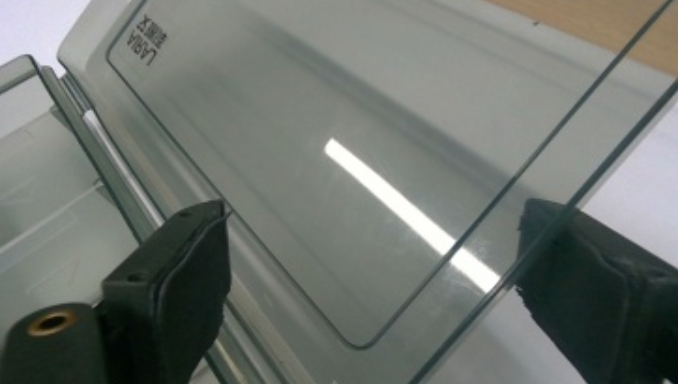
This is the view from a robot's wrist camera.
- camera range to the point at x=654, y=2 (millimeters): 212
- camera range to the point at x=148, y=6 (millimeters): 258
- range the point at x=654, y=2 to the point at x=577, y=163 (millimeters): 137
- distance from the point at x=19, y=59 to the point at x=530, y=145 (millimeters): 211
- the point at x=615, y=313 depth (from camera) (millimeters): 63
